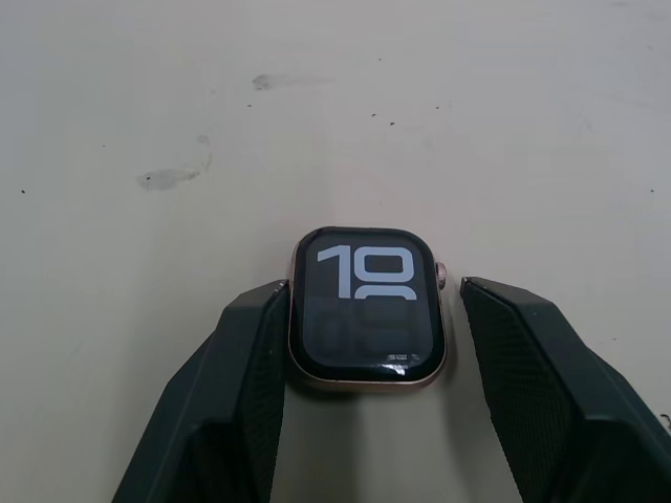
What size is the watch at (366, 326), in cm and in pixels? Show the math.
Actual size: about 3.9 cm
Edges: (366, 228), (366, 390)
Size in pixels = 390 - 228 = 162 px
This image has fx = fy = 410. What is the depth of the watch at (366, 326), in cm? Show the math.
Distance = focal length * actual size / size in pixels = 410 * 3.9 / 162 = 9.9 cm
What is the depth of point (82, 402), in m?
0.091
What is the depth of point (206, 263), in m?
0.109
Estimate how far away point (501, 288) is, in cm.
9.5
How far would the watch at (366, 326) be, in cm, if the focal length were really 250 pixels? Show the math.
Distance = focal length * actual size / size in pixels = 250 * 3.9 / 162 = 6.0 cm
